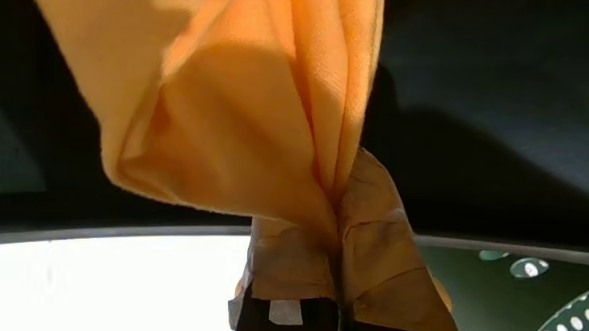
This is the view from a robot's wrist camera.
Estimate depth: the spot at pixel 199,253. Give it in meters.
Close to 0.521 meters.
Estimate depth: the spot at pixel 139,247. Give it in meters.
Close to 0.499 meters.
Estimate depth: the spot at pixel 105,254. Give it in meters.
Close to 0.489 meters.
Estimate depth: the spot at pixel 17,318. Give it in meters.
Close to 0.472 meters.
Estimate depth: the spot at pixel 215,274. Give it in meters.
Close to 0.532 meters.
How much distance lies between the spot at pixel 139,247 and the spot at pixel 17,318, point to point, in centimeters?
Looks like 12.8 centimeters.
